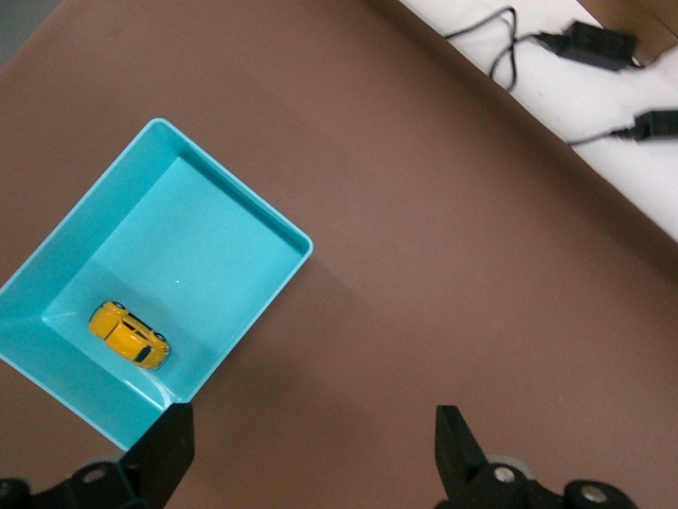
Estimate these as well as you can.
- the bin at (266, 212) along-axis offset from the fingertips: 0.369m
- TCP vertical move in camera frame for the bin at (266, 212): up
- jaw tip to the car at (128, 334) distance: 0.433m
